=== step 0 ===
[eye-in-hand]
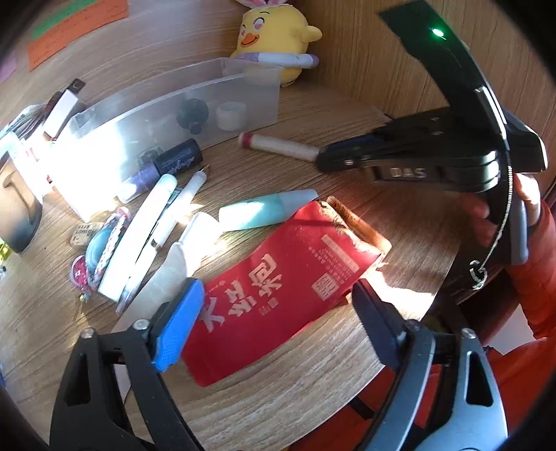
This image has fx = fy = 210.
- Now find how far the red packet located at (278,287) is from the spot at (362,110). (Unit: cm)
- ~32.1 cm
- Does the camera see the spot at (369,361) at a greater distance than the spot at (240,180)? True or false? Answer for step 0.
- false
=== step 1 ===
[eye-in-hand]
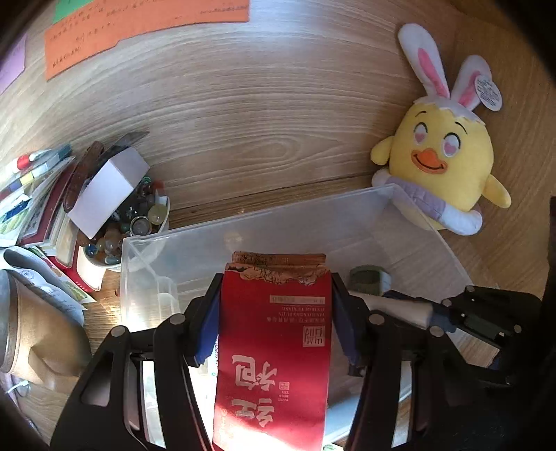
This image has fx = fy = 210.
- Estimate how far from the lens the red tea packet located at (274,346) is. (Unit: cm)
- ~8.7 cm
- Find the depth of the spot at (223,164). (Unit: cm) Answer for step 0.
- ~19.7 cm
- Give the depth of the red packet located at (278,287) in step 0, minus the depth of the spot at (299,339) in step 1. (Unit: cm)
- 2.2 cm
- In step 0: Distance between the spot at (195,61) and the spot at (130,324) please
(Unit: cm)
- ~45.1 cm
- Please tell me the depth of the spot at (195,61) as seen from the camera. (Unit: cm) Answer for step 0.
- ~31.2 cm
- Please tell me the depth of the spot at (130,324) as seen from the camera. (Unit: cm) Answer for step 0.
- ~9.7 cm
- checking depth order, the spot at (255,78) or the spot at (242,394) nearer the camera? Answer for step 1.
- the spot at (242,394)
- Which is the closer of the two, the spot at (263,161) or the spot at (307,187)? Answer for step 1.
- the spot at (263,161)
